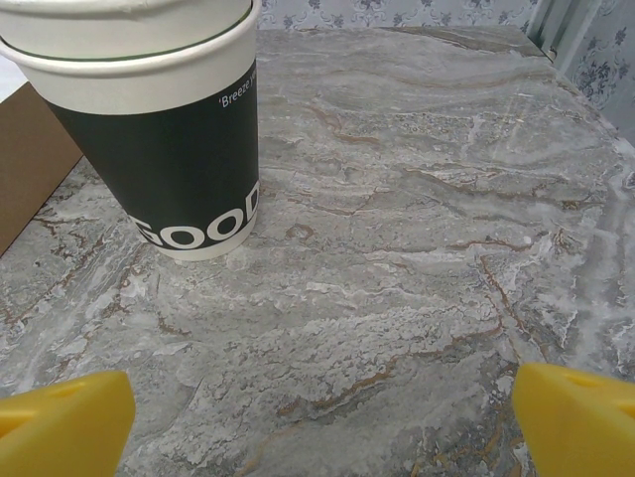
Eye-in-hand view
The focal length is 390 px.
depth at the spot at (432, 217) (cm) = 22
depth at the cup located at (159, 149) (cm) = 14
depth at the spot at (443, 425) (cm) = 15
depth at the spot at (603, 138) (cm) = 27
